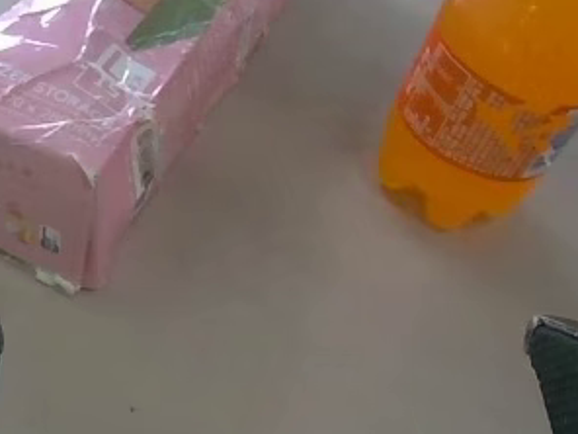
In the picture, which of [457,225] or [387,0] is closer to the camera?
[457,225]

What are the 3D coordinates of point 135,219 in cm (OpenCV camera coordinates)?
(-4.9, 0.1, 24.5)

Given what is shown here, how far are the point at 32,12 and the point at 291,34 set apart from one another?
0.481ft

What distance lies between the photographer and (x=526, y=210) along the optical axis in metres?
0.31

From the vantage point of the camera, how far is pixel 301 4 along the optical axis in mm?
369

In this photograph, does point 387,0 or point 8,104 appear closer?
point 8,104

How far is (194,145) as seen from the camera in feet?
0.92

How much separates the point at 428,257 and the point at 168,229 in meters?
0.09

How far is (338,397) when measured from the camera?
21.9cm

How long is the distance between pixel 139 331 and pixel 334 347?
59 mm

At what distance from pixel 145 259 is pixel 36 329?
0.142ft

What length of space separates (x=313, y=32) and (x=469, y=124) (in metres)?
0.12

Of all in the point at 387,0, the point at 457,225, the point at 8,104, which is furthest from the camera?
the point at 387,0

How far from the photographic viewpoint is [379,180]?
0.975 feet

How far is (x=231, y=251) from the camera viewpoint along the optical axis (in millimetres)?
249

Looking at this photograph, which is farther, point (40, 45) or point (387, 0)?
point (387, 0)

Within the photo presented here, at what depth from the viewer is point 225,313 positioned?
0.752ft

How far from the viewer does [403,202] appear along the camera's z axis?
0.29 meters

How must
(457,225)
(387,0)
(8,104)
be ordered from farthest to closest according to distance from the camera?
(387,0) > (457,225) > (8,104)

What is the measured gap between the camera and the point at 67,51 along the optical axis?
217 millimetres

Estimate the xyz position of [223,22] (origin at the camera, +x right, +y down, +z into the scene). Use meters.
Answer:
(-0.022, -0.064, 0.262)

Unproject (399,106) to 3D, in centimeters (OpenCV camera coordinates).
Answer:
(3.7, -3.7, 27.6)

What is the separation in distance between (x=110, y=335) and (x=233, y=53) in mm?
125
